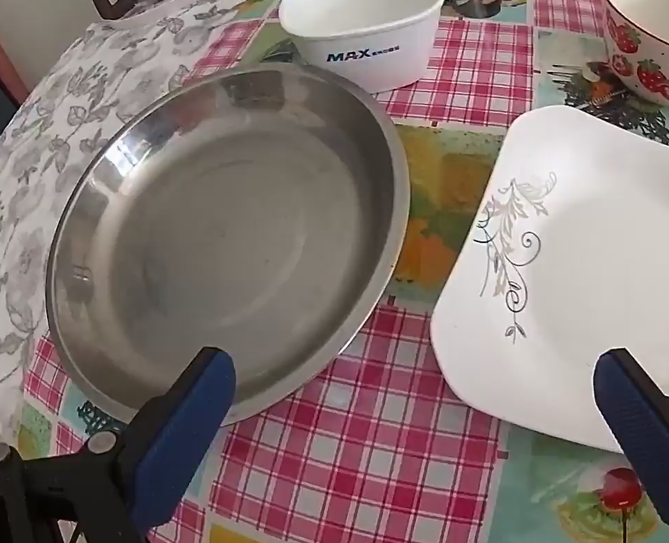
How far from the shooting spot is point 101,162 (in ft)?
0.871

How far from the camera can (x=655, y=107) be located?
0.214 m

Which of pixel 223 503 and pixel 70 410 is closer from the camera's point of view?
pixel 223 503

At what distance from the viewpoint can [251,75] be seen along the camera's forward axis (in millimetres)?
263

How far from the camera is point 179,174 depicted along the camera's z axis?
28.0 cm

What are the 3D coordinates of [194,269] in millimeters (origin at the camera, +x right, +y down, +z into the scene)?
(-84, 0, 243)

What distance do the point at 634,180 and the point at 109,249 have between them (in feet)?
1.076

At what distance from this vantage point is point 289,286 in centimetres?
22.3

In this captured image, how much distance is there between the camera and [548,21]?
269 mm

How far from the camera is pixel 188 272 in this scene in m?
0.243

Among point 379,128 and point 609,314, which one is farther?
point 379,128

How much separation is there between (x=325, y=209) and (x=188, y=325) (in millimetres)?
102

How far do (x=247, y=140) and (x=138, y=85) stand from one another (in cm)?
18.4

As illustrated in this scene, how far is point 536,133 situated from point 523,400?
5.33 inches

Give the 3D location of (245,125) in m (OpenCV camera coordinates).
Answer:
(-0.065, -0.099, 0.280)

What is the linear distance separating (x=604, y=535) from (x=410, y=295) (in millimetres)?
148

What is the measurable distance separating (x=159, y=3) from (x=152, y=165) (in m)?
0.318

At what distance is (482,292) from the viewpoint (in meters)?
0.173

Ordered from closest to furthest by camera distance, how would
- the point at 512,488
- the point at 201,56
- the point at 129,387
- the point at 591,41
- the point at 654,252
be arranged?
the point at 512,488
the point at 654,252
the point at 129,387
the point at 591,41
the point at 201,56

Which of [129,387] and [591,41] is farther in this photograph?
[591,41]

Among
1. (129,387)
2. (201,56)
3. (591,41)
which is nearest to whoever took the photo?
(129,387)

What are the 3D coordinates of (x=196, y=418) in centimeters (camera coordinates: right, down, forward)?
(-3.1, 3.2, 8.7)

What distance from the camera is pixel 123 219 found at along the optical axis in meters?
0.274
